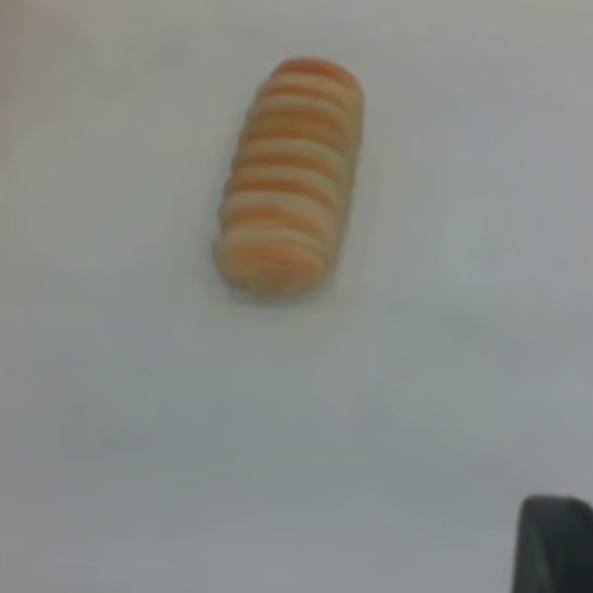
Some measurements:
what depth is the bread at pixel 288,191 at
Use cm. 49.6
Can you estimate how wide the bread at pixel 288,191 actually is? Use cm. 6.1
